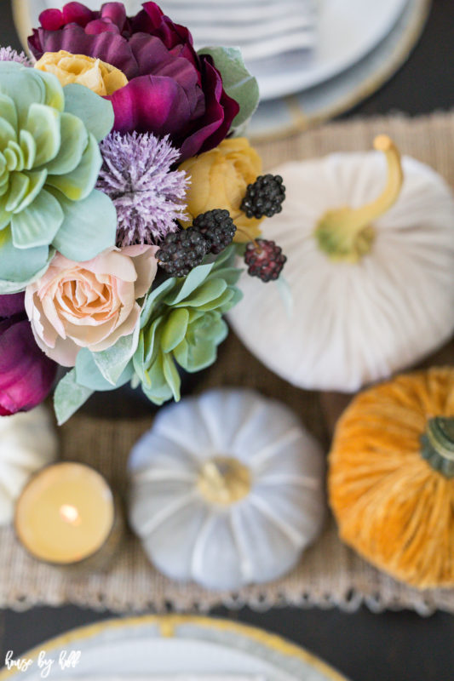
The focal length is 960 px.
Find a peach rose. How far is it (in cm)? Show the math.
Position in the image: (89, 300)
Opposite edges: (36, 338), (155, 251)
Size in pixels = √((155 - 36)² + (338 - 251)²) = 147 px
True size ≈ 5.9 cm
Depth = focal length · true size / size in pixels = 960 · 5.9 / 147 = 38.5 cm
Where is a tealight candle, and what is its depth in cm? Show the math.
Position in the image: (68, 517)
Opposite edges: (29, 482), (112, 554)
Size in pixels = √((112 - 29)² + (554 - 482)²) = 110 px
True size ≈ 6.6 cm
Depth = focal length · true size / size in pixels = 960 · 6.6 / 110 = 57.6 cm
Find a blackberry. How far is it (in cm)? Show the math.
Position in the image: (181, 252)
Opposite edges: (163, 268), (201, 234)
Size in pixels = √((201 - 163)² + (268 - 234)²) = 51 px
True size ≈ 2.0 cm
Depth = focal length · true size / size in pixels = 960 · 2.0 / 51 = 37.6 cm
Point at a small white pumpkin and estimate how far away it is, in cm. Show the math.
Position in the image: (227, 489)
Opposite edges: (179, 580), (272, 401)
Size in pixels = √((272 - 179)² + (580 - 401)²) = 202 px
True size ≈ 12.2 cm
Depth = focal length · true size / size in pixels = 960 · 12.2 / 202 = 58.0 cm
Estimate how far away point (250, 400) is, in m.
0.605
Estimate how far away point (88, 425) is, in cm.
63.2
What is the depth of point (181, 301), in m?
0.404
